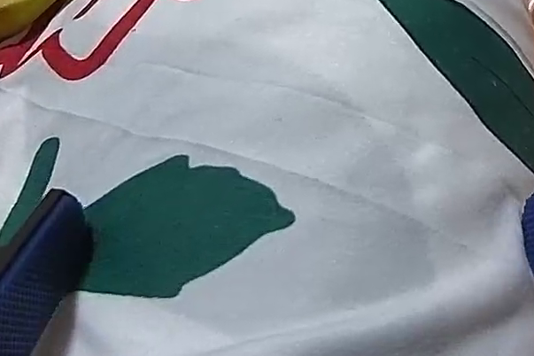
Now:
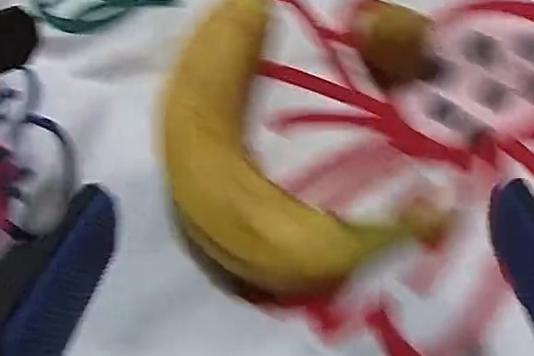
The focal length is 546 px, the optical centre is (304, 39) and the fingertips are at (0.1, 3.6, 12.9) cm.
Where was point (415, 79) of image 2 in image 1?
out of view
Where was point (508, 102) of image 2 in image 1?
out of view
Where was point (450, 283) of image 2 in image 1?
[111, 3]
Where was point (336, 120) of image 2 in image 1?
out of view
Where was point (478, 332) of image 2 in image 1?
[130, 29]
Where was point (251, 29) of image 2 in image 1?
out of view
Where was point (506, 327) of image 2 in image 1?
[155, 17]
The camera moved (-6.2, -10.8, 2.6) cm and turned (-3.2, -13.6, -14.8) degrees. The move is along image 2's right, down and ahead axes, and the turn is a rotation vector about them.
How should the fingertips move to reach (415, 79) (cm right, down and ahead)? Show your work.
Same point in image 1: out of view, so can't triangulate
Estimated depth ≈ 21.5 cm
Right of the camera = (x − centre x) × depth / focal length = (415 − 304) × 21.5 / 546 = 4.4 cm
Down from the camera = (y − centre y) × depth / focal length = (79 − 39) × 21.5 / 546 = 1.6 cm
From the fingertips = (right, down, depth) − fingertips = (4.4, 1.6, 21.5) − (0.1, 3.6, 12.9) = (4.3, -2.0, 8.6) cm
If I closed now, would that point be between the fingertips? no
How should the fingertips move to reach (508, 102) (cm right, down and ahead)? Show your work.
Same point in image 1: out of view, so can't triangulate
Estimated depth ≈ 20.1 cm
Right of the camera ≈ 7.9 cm
Down from the camera ≈ 2.5 cm
From the fingertips = (right, down, depth) − fingertips = (7.9, 2.5, 20.1) − (0.1, 3.6, 12.9) = (7.8, -1.1, 7.2) cm
If I closed now, would that point be between the fingertips? no
